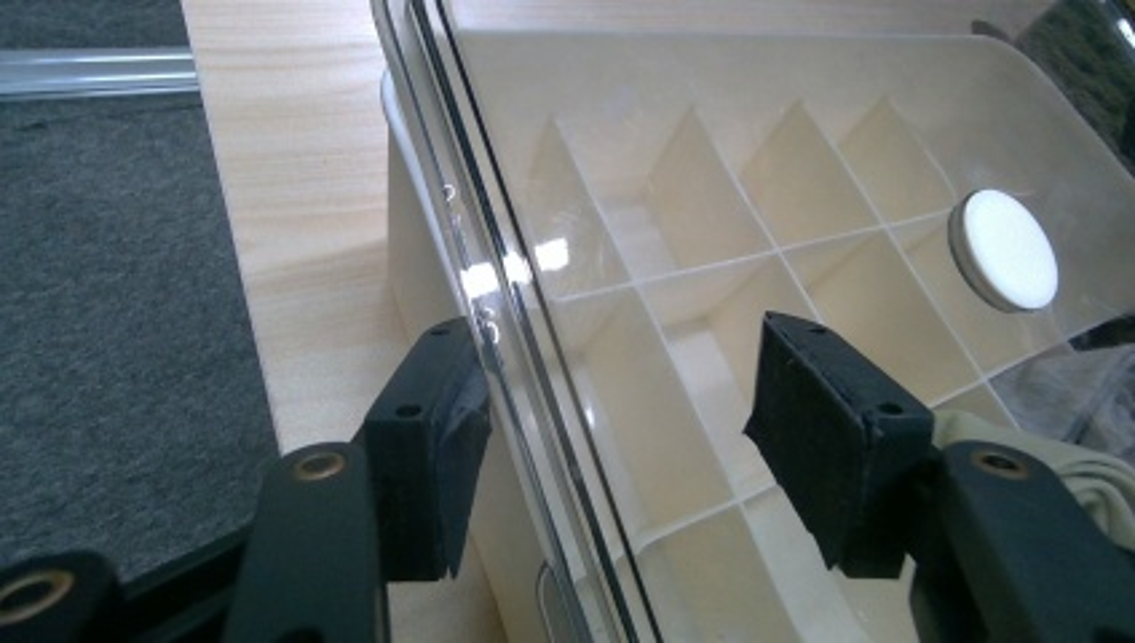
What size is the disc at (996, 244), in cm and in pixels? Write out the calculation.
Actual size ≈ 3.6 cm
Endpoints: (966, 198), (1041, 310)
Size in pixels = sqrt((1041 - 966)^2 + (310 - 198)^2) = 135 px
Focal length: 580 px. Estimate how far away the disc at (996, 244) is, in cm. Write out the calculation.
Depth = focal length * actual size / size in pixels = 580 * 3.6 / 135 = 15.5 cm
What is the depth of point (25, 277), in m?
0.73
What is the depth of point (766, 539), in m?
0.20
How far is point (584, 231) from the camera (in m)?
0.18
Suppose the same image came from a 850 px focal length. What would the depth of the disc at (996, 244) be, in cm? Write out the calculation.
Depth = focal length * actual size / size in pixels = 850 * 3.6 / 135 = 22.7 cm
